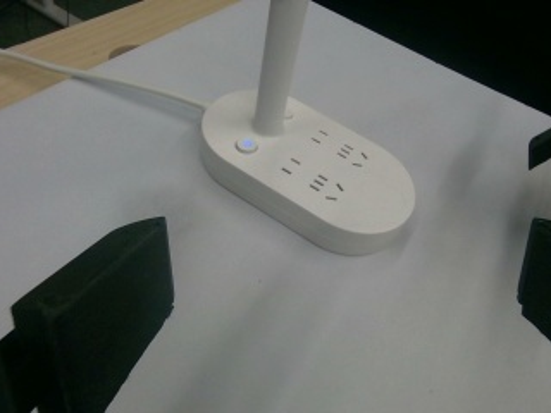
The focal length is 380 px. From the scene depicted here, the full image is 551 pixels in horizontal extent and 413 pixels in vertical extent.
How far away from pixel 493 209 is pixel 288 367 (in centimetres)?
23.4

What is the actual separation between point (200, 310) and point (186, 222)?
65 millimetres

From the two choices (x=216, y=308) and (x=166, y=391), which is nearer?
(x=166, y=391)

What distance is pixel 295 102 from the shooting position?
323 millimetres

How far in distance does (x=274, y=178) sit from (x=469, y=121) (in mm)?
262

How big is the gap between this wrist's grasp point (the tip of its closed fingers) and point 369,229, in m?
0.14

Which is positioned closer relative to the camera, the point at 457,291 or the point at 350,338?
the point at 350,338

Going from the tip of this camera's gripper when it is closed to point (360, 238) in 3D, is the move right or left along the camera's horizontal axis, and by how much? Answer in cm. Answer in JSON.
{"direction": "right", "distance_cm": 3.8}

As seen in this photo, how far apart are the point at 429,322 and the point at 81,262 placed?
237mm

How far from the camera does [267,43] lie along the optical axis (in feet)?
0.78

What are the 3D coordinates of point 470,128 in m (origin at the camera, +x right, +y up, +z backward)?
(0.214, 0.086, -0.389)

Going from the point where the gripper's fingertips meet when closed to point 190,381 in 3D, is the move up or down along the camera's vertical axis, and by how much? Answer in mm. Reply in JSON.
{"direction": "down", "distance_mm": 89}

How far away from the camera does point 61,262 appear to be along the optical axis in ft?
0.79

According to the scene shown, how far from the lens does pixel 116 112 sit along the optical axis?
0.33 meters

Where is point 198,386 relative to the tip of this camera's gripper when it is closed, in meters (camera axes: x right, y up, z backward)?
(-0.062, -0.091, -0.097)

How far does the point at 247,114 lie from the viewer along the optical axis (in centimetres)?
30.3

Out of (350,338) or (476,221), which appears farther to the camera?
(476,221)

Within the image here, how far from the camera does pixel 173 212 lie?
0.898ft

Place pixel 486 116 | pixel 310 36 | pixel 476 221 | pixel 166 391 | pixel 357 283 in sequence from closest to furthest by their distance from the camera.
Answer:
pixel 166 391 → pixel 357 283 → pixel 476 221 → pixel 486 116 → pixel 310 36

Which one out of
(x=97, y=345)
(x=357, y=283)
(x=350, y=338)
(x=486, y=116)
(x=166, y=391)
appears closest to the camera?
(x=97, y=345)

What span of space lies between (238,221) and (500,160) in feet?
0.91

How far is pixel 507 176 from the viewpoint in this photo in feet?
1.15

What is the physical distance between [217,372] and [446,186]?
0.25m

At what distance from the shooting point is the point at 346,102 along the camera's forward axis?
383 mm

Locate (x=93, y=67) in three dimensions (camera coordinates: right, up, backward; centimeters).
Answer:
(-16.5, 12.7, -35.8)

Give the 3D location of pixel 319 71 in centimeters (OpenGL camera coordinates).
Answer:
(4.9, 14.9, -40.8)

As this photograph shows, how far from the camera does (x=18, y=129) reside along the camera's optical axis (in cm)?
30.1
